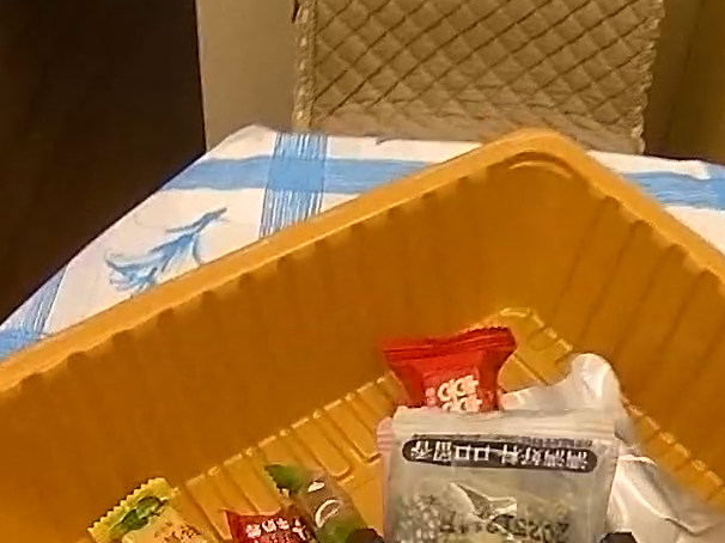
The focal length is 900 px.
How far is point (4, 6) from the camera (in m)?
2.03
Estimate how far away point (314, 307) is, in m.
0.30
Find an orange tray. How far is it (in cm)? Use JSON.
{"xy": [230, 342], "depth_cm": 28.3}
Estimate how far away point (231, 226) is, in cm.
38.9
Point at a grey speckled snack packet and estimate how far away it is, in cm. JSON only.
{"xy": [487, 534], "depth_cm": 14.9}
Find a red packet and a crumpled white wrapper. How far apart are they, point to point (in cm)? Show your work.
Red packet: pixel (451, 372), depth: about 30.4 cm
Crumpled white wrapper: pixel (672, 498), depth: about 28.9 cm
Difference in the image plane: about 8.4 cm
Depth difference = 30.4 - 28.9 = 1.5 cm
Straight-line distance = sqrt(difference in the image plane^2 + depth difference^2) = sqrt(8.4^2 + 1.5^2) = 8.5 cm
